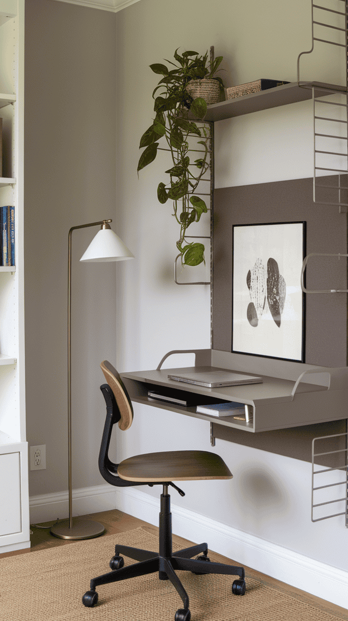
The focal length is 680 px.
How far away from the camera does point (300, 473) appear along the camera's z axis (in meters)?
2.65

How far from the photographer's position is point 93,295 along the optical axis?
362cm

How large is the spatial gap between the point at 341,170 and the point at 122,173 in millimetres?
1552

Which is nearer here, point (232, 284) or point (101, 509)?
point (232, 284)

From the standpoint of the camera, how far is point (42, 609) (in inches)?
97.9

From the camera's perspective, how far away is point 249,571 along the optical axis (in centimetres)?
285

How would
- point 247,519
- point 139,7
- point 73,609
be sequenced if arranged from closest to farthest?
1. point 73,609
2. point 247,519
3. point 139,7

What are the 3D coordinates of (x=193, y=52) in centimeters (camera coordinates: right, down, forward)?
(8, -109, 286)

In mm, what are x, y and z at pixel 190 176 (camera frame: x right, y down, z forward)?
(73, -599, 3031)

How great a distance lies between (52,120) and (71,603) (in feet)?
7.42

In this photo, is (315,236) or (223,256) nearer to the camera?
(315,236)

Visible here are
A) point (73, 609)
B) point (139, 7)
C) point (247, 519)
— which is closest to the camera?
point (73, 609)

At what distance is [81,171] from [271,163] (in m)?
1.21

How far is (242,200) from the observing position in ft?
9.44

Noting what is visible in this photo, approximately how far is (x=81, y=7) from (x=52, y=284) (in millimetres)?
1439

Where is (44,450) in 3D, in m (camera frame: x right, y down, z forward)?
(-0.66, 0.71, 3.48)

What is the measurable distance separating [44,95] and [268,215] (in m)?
1.42

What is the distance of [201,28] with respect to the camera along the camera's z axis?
3.07 meters

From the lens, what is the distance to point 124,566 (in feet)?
9.33

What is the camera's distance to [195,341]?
3194 mm

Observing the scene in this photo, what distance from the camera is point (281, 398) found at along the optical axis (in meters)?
2.23

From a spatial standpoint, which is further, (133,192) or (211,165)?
(133,192)

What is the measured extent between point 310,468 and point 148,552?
0.71m
